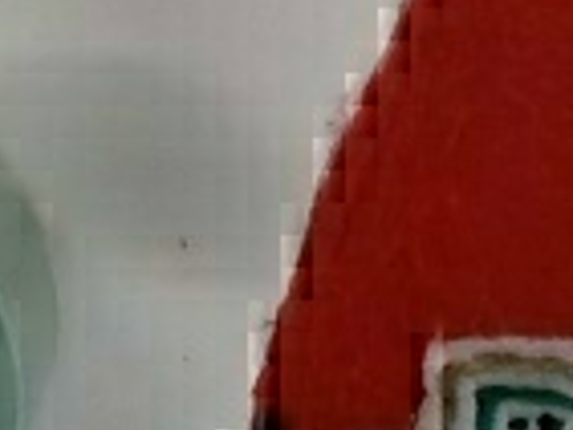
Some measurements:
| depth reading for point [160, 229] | 347 mm |
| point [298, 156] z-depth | 346 mm |
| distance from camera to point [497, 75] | 138 mm |
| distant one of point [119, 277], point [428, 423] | point [119, 277] |
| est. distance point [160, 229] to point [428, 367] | 215 mm |
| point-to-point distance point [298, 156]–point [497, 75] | 210 mm |
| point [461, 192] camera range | 139 mm |
